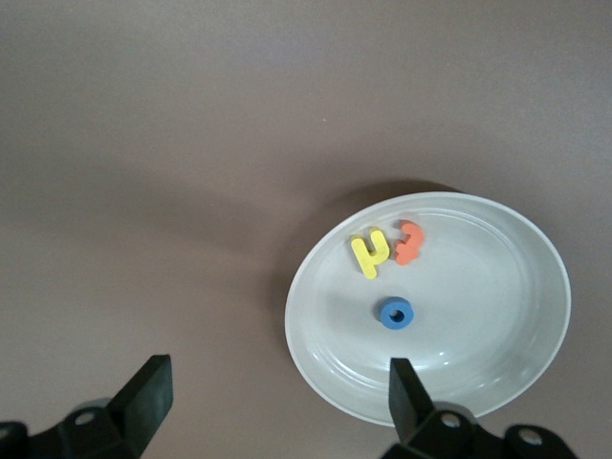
Relative to my gripper, is the beige plate at pixel (497, 316) on the left or the right?
[A] right
[B] left
Answer: A
After a 80 mm push forward along its pointing axis, is the end effector still shy of the beige plate at pixel (497, 316)?
[A] No
[B] Yes
Answer: B
